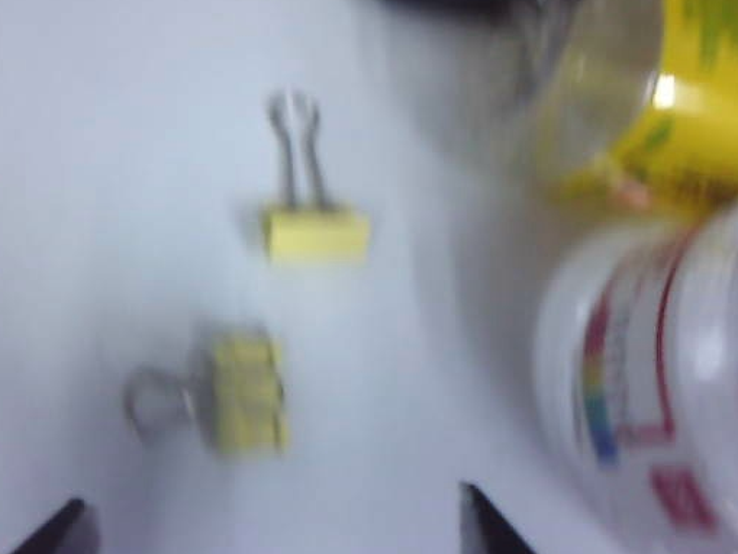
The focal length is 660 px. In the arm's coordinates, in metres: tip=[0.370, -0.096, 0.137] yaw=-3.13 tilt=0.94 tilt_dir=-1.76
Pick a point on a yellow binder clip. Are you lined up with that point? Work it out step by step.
Yellow binder clip: pixel (322, 231)
Where the gripper would land if lowered straight down: (224, 518)
Error right in the image ≈ 0.017 m
Error up in the image ≈ 0.067 m
Image right, in the arm's axes = (cos(yaw), sin(yaw)) = (cos(-3.13), sin(-3.13)) = (-1.000, -0.012)
Image up, in the arm's axes = (-sin(yaw), cos(yaw)) = (0.012, -1.000)
Move = error right × image right + error up × image up = 0.017 × (-1.000, -0.012) + 0.067 × (0.012, -1.000) = (-0.016, -0.067) m
Target = tip + move = (0.370, -0.096) + (-0.016, -0.067) = (0.354, -0.163) m
Length of the move = √((-0.016)² + (-0.067)²) = 0.069 m
Lined up (within 0.02 m)? 0.069 ≥ 0.02, so no
